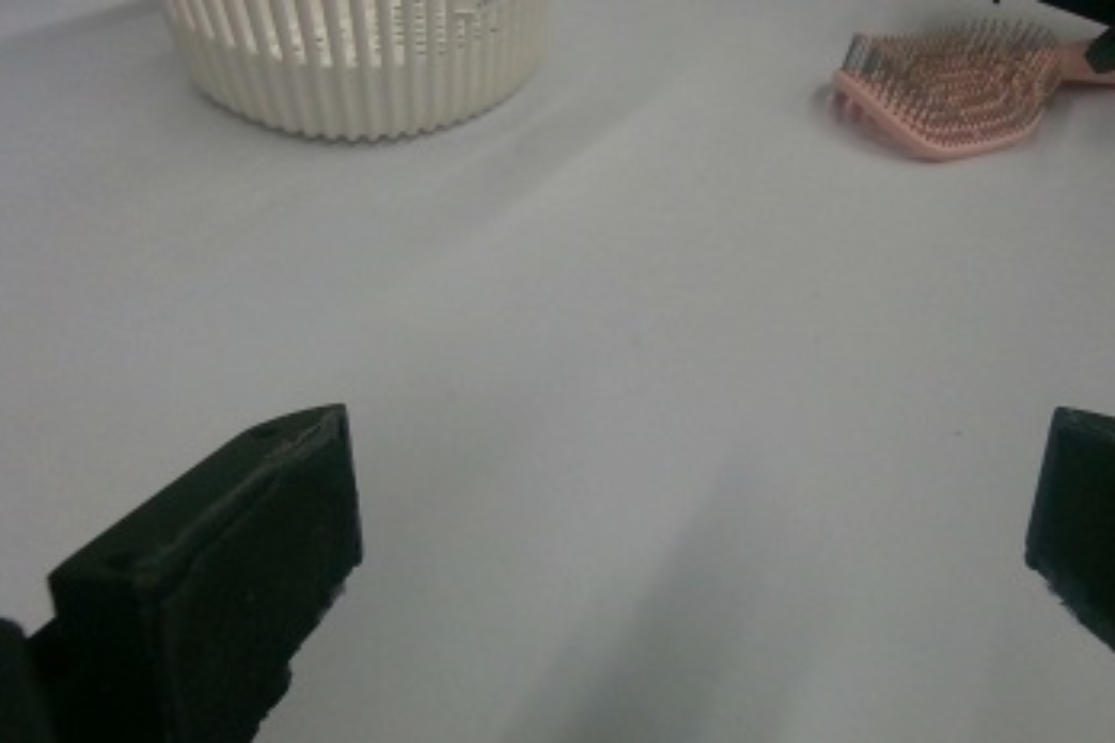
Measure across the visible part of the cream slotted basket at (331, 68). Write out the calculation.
Actual size ≈ 12.3 cm
Opposite edges: (190, 70), (530, 70)
Size in pixels = 530 - 190 = 340 px
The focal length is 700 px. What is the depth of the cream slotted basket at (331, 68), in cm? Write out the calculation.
Depth = focal length · actual size / size in pixels = 700 · 12.3 / 340 = 25.3 cm
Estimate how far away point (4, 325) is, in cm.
18.8
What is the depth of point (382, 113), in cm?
24.9
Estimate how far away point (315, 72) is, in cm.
23.1
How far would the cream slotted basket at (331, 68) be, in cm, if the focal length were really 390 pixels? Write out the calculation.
Depth = focal length · actual size / size in pixels = 390 · 12.3 / 340 = 14.1 cm
